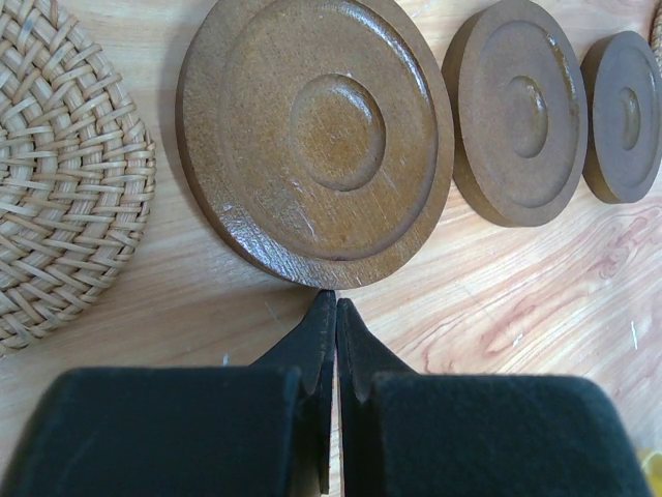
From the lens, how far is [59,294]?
0.104 m

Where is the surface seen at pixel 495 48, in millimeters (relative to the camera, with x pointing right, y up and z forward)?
(73, 94, 185)

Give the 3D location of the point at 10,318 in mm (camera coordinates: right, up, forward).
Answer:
(-81, -16, 99)

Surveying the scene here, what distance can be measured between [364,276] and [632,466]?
11.7cm

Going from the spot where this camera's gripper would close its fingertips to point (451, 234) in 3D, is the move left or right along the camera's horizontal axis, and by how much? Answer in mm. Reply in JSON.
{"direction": "right", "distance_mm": 54}

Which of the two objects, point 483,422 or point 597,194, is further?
point 597,194

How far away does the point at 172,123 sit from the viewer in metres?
0.120

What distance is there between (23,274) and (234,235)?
53 millimetres

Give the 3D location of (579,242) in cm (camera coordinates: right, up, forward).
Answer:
(15.4, 0.6, 25.5)

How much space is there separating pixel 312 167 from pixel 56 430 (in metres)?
0.116

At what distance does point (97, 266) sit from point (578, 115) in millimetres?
243

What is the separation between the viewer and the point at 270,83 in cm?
12.7

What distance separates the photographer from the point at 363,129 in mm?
150

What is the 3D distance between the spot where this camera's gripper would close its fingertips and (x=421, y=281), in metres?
0.049

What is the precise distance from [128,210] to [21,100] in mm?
34

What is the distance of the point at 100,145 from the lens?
10.6 centimetres

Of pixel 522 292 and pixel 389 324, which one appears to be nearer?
pixel 389 324

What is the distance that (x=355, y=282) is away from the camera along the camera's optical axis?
0.477 feet

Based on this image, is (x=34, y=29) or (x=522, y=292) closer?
(x=34, y=29)

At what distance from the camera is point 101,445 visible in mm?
31

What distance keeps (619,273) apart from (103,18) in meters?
0.331

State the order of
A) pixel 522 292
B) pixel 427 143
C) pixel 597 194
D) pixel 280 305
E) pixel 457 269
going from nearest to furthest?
pixel 280 305 → pixel 427 143 → pixel 457 269 → pixel 522 292 → pixel 597 194

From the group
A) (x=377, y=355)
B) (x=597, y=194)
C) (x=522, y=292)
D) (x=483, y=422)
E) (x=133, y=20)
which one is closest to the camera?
(x=483, y=422)

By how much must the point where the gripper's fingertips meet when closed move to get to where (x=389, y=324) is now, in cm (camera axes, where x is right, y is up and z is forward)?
(2.3, -1.2, 2.1)

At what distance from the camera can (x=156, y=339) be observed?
12.0 cm

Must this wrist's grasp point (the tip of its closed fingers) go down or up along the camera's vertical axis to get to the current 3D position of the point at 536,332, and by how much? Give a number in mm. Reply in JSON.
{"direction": "down", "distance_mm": 28}

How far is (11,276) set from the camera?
0.320 ft
